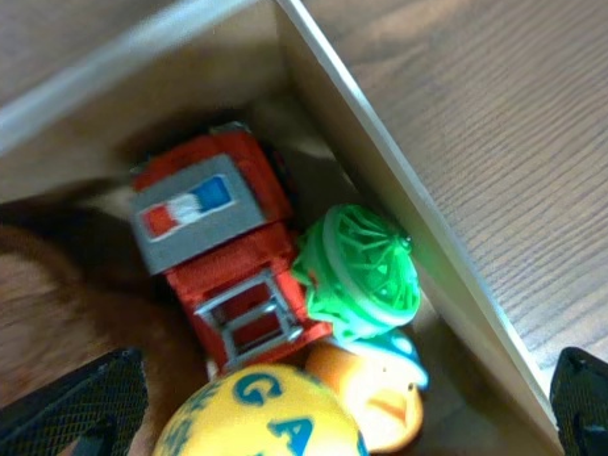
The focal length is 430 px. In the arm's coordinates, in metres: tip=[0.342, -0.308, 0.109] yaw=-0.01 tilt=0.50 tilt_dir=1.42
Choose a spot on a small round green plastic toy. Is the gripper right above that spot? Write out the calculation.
Small round green plastic toy: at (353, 267)
Going straight down, the gripper lands at: (328, 324)
Gap right in the image ≈ 0.008 m
Gap up in the image ≈ 0.019 m
Image right, in the arm's axes = (cos(yaw), sin(yaw)) = (cos(-0.01), sin(-0.01)) = (1.000, -0.010)
Image up, in the arm's axes = (-sin(yaw), cos(yaw)) = (0.010, 1.000)
Move = gap right · image right + gap up · image up = 0.008 · (1.000, -0.010) + 0.019 · (0.010, 1.000) = (0.008, 0.019) m
Target = tip + move = (0.342, -0.308) + (0.008, 0.019) = (0.350, -0.289) m
Length of the move = √(0.008² + 0.019²) = 0.021 m
Lined up (within 0.02 m)? 0.021 ≥ 0.02, so no
